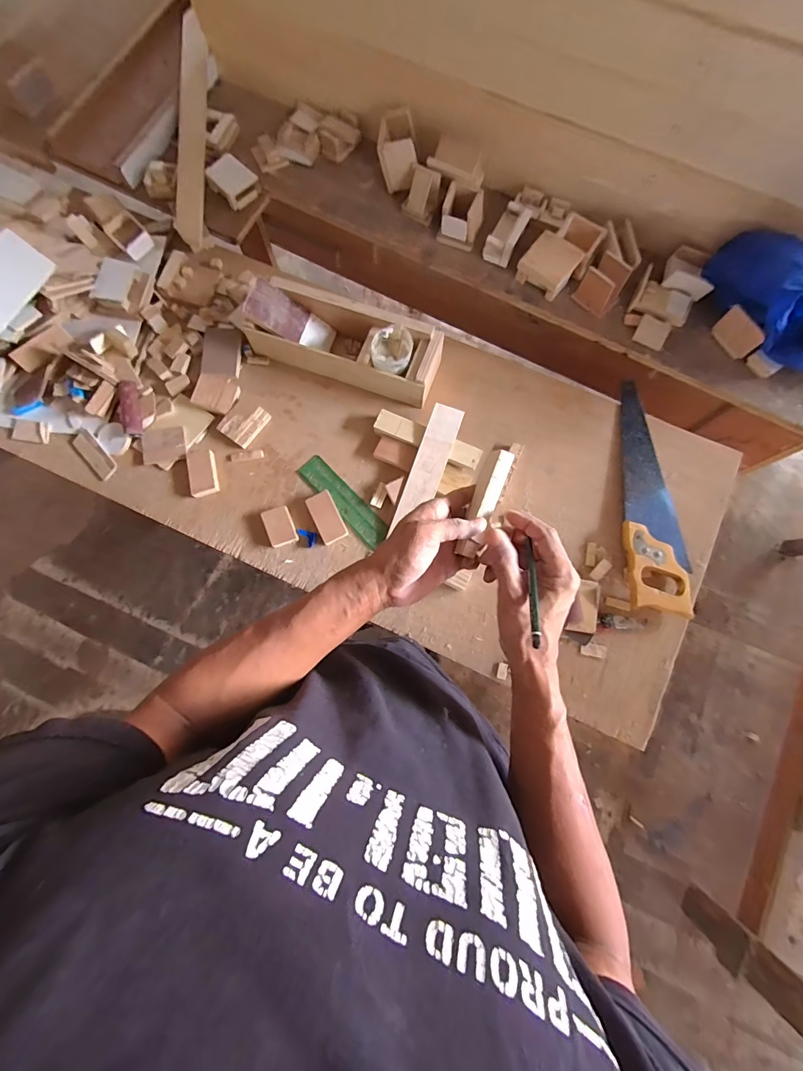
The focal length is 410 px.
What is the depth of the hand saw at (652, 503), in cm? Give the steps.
Endpoints: (632, 382), (660, 612)
True size ≈ 38.9 cm
Apparent size = √((660 − 632)² + (612 − 382)²) = 232 px
Depth = focal length × true size / apparent size = 410 × 38.9 / 232 = 68.7 cm
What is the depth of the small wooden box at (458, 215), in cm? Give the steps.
Endpoints: (481, 187), (464, 250)
True size ≈ 11.7 cm
Apparent size = √((481 − 464)² + (250 − 187)²) = 65 px
Depth = focal length × true size / apparent size = 410 × 11.7 / 65 = 73.8 cm
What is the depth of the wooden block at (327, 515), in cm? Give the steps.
Endpoints: (314, 495), (337, 541)
True size ≈ 8.6 cm
Apparent size = √((337 − 314)² + (541 − 495)²) = 51 px
Depth = focal length × true size / apparent size = 410 × 8.6 / 51 = 69.1 cm
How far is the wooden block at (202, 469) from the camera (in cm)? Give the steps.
Endpoints: (197, 446), (206, 496)
True size ≈ 8.7 cm
Apparent size = √((206 − 197)² + (496 − 446)²) = 51 px
Depth = focal length × true size / apparent size = 410 × 8.7 / 51 = 69.9 cm
